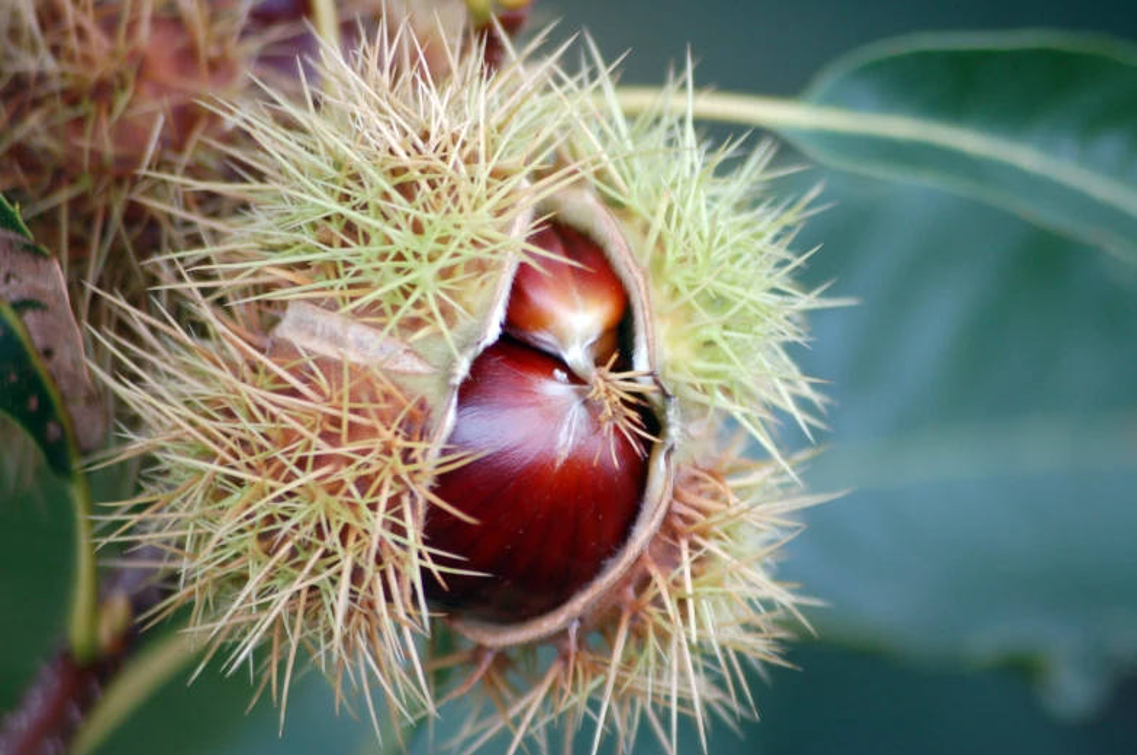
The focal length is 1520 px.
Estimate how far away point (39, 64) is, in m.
0.15
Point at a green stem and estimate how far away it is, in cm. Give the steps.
Location: (83, 578)
Opposite edges: (81, 473), (86, 661)
Size in pixels = sqrt((86 - 81)**2 + (661 - 473)**2) = 188 px
Real size ~ 2.0 cm
Depth = focal length * real size / size in pixels = 1520 * 2.0 / 188 = 16.2 cm
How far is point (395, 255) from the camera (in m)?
0.14
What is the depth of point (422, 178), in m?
0.14
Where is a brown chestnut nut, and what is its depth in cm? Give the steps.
Location: (531, 489)
Opposite edges: (505, 619), (557, 361)
Size in pixels = sqrt((557 - 505)**2 + (619 - 361)**2) = 263 px
Real size ~ 2.5 cm
Depth = focal length * real size / size in pixels = 1520 * 2.5 / 263 = 14.4 cm
